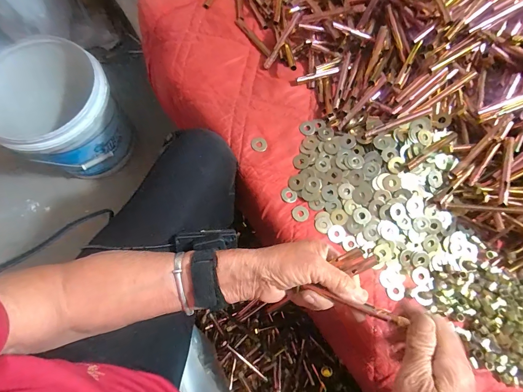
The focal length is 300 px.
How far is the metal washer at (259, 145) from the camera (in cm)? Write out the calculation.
Edge pixels: (250, 144), (267, 144)
Real span ≈ 2.3 cm
Span in pixels = 267 - 250 = 17 px
Depth = focal length * real span / span in pixels = 300 * 2.3 / 17 = 40.6 cm
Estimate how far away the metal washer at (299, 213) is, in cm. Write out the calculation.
Edge pixels: (291, 213), (309, 213)
Real span ≈ 2.3 cm
Span in pixels = 309 - 291 = 18 px
Depth = focal length * real span / span in pixels = 300 * 2.3 / 18 = 38.3 cm
